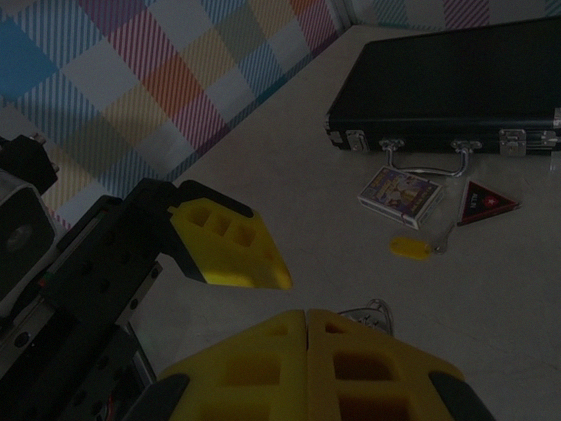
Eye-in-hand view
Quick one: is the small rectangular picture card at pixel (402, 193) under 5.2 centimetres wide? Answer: No.
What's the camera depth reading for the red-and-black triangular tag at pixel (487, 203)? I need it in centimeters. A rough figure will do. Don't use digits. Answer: Forty-two centimetres.
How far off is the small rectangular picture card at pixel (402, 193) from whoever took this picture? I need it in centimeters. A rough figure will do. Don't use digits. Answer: Forty-six centimetres.
